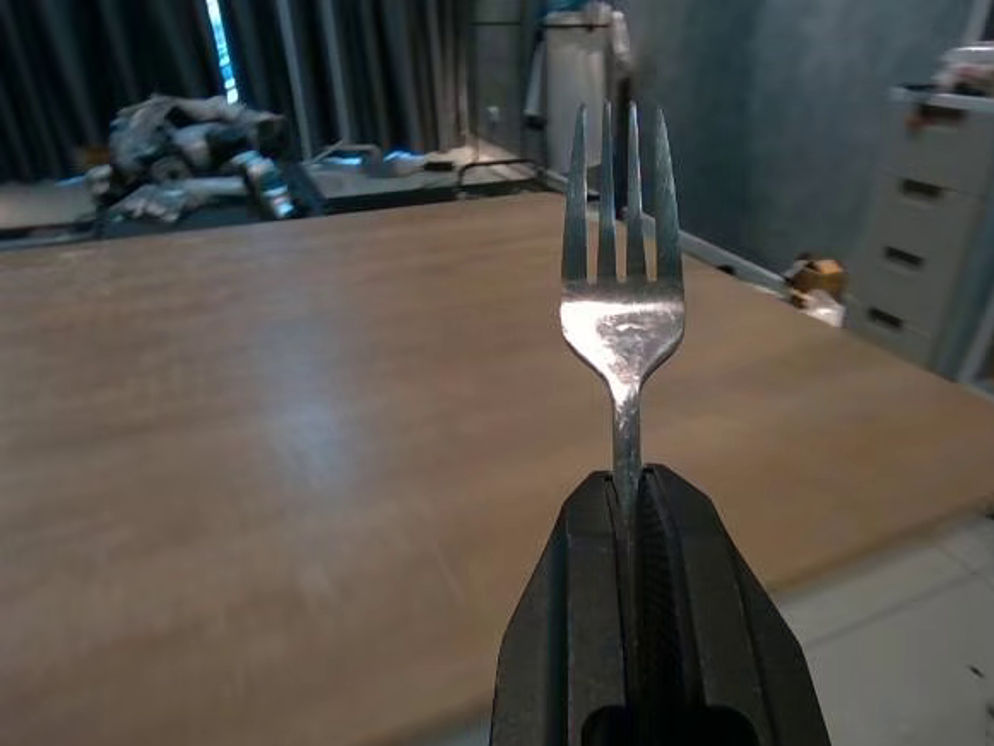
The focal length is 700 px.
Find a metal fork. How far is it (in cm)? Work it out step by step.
Position in the image: (621, 320)
Edge pixels: (562, 322), (683, 322)
Apparent span = 683 − 562 = 121 px
Physical span ≈ 2.2 cm
Depth = focal length × physical span ÷ apparent span = 700 × 2.2 ÷ 121 = 12.7 cm
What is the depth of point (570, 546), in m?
0.083
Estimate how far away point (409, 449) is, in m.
0.361
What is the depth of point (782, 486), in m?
0.335
